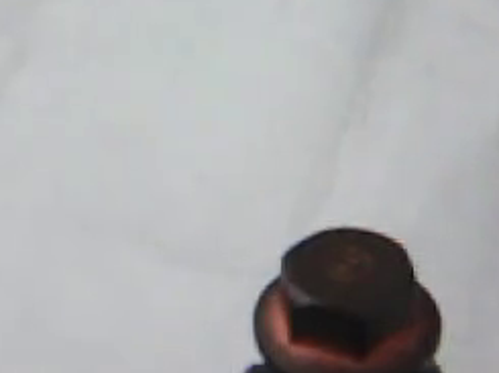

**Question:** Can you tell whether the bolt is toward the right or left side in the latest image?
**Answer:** Right

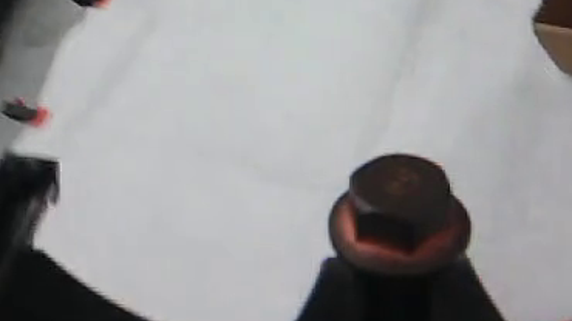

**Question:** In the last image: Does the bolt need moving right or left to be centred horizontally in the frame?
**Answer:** Left

